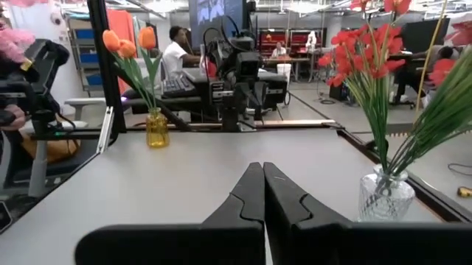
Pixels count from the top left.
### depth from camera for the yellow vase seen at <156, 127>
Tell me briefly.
Looks like 0.706 metres.

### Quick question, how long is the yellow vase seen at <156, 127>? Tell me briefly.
About 0.119 metres.

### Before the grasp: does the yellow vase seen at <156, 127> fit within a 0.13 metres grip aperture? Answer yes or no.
yes

